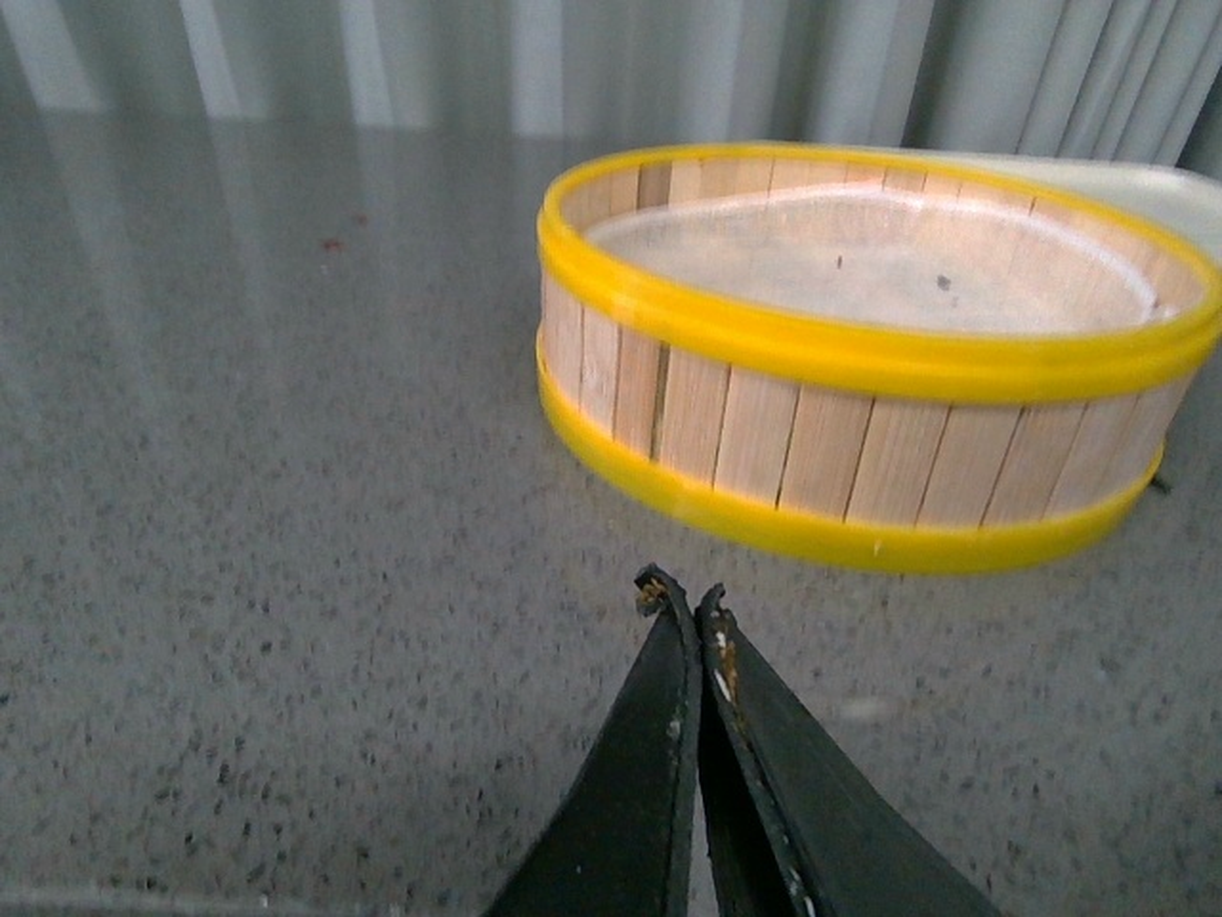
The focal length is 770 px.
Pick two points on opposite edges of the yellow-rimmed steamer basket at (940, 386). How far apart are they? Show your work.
Physical span ≈ 18.2 cm
Opposite edges: (544, 305), (1174, 410)
Span in pixels = √((1174 - 544)² + (410 - 305)²) = 639 px
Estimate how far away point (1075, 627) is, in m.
0.192
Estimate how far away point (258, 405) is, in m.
0.268
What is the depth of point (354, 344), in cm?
31.3
